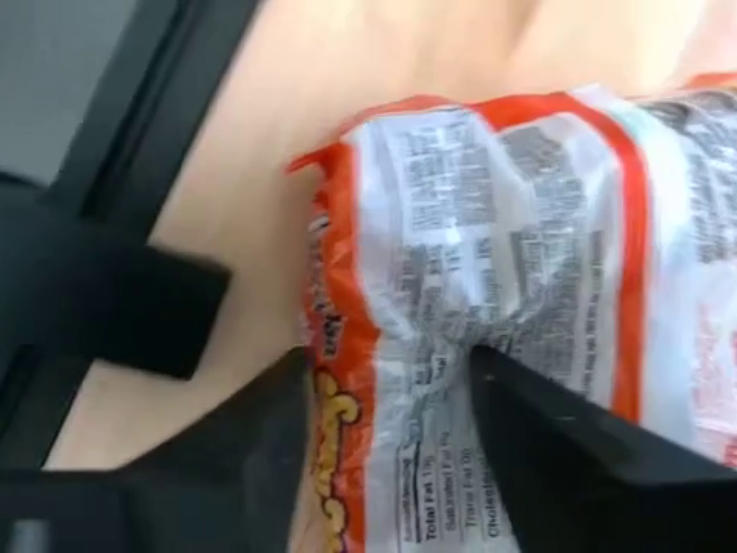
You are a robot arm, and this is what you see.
The orange-red packet located at column 536, row 263 has a depth from the camera of 8.6 cm.
The depth of point column 168, row 185 is 9.5 cm.
Seen from the camera, point column 152, row 231 lies at a depth of 9.5 cm.
The actual distance between the orange-red packet located at column 536, row 263 and point column 168, row 185 is close to 7.0 cm.
